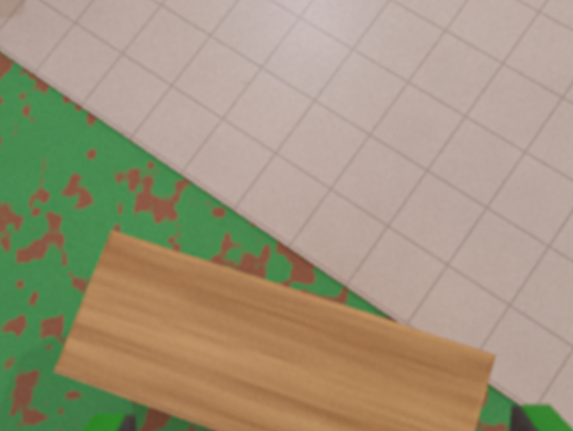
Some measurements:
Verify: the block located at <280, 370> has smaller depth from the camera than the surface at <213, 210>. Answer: yes
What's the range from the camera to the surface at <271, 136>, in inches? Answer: Around 9.1 in.
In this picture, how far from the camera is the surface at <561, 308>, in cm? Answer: Maybe 19.7 cm.
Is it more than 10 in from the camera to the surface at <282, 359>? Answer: no
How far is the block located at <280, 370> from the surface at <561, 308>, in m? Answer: They're about 0.105 m apart.
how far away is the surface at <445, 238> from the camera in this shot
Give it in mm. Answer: It's 209 mm away.
